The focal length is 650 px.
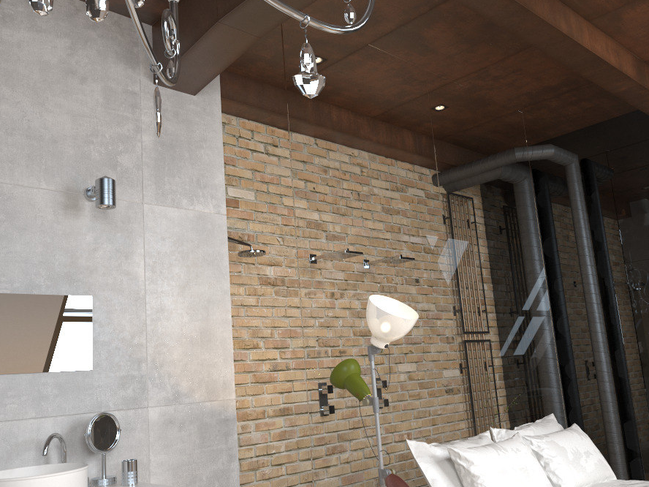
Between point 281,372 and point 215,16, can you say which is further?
point 281,372

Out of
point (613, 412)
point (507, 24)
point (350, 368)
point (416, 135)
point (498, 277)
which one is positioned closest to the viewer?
point (350, 368)

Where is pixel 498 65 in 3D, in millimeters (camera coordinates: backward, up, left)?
(-4862, 1324, -1297)

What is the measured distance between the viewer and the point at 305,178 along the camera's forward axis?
371 cm

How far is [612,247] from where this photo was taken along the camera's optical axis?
6018mm

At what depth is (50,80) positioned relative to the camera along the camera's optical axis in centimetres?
342

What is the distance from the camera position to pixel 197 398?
144 inches

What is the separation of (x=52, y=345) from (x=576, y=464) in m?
3.11

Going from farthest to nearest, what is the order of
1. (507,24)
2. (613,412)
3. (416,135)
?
(613,412), (416,135), (507,24)

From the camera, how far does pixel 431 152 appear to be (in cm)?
467

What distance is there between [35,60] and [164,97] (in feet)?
2.50

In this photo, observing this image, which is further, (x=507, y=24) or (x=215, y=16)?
(x=507, y=24)

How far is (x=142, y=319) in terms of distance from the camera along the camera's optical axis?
138 inches

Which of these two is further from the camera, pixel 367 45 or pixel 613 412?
pixel 613 412

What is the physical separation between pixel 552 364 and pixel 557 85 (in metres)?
2.27

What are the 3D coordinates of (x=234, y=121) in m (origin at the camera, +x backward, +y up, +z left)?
(-4.82, 0.91, 0.67)

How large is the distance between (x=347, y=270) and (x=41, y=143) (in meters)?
1.79

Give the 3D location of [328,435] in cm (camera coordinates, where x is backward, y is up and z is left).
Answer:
(-344, -102, -2)

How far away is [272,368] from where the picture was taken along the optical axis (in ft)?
15.1

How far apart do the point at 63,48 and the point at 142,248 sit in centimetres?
116

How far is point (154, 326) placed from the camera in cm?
356

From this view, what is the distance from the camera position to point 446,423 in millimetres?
4169

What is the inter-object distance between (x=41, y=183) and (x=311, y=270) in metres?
1.47
